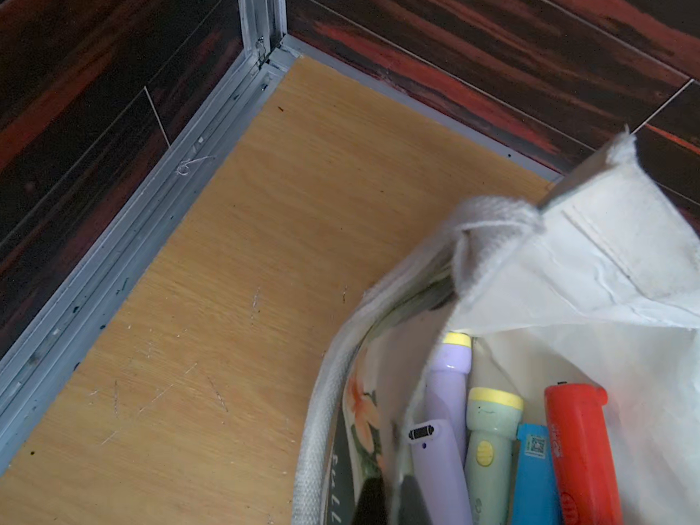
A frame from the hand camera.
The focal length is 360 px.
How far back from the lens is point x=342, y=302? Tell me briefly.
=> Along the camera's viewing axis, point x=342, y=302 is 36.3 centimeters out.
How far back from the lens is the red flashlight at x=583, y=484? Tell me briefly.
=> Along the camera's viewing axis, the red flashlight at x=583, y=484 is 20.1 centimeters out.
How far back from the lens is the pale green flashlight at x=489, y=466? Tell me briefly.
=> Along the camera's viewing axis, the pale green flashlight at x=489, y=466 is 24.8 centimeters out.
